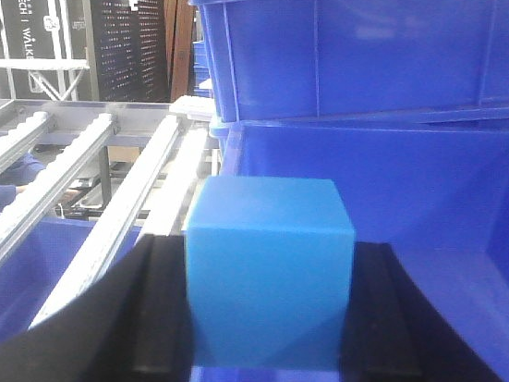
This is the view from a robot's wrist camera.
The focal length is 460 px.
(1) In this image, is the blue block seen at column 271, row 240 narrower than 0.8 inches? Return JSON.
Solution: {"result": false}
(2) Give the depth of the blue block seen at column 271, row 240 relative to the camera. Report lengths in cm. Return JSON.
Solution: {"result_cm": 9.6}
